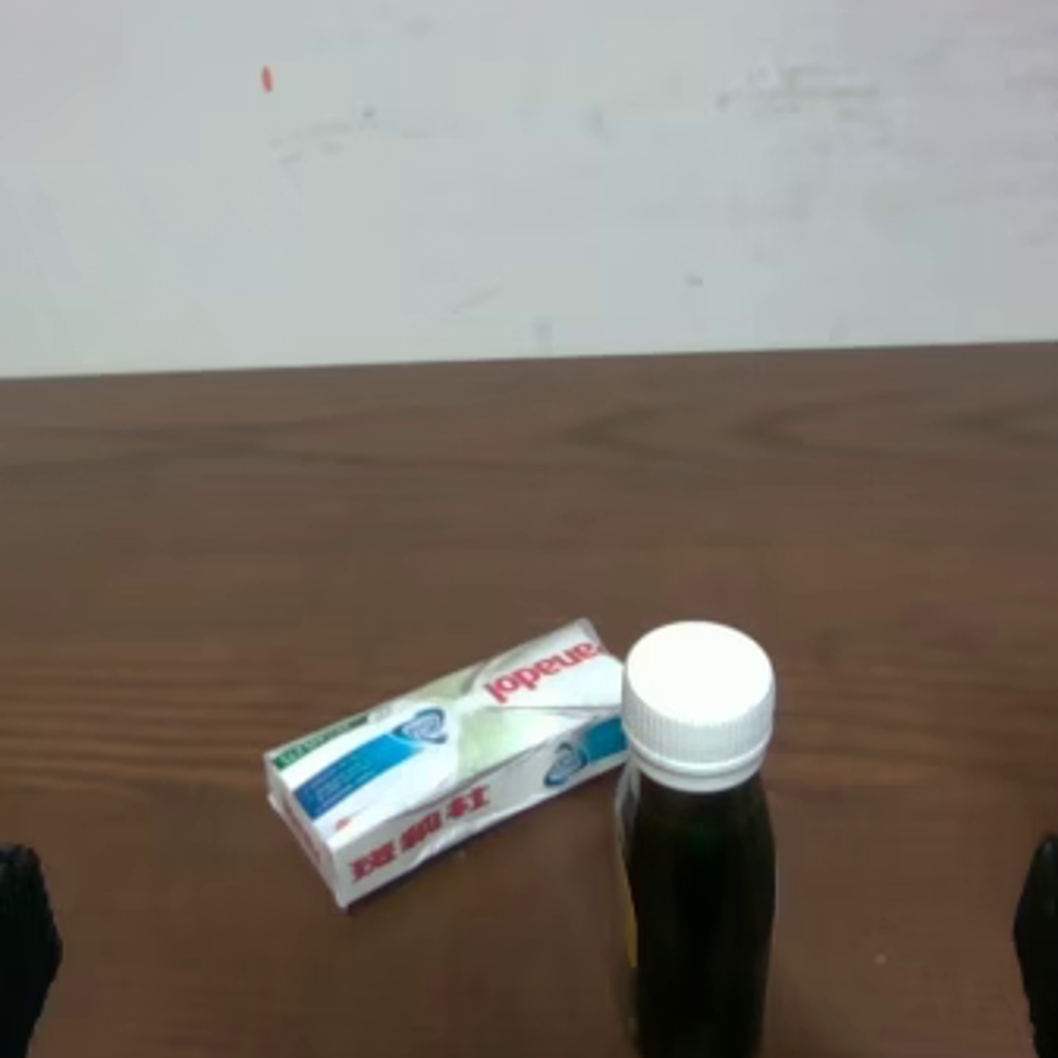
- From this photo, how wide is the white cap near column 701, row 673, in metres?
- The white cap near column 701, row 673 is roughly 0.028 m across.
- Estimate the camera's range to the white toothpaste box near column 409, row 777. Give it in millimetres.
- From where the picture was taken, the white toothpaste box near column 409, row 777 is about 290 mm away.
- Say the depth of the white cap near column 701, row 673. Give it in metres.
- In this image, the depth of the white cap near column 701, row 673 is roughly 0.198 m.
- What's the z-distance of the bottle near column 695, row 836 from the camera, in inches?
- Looking through the camera, the bottle near column 695, row 836 is about 8.0 in away.
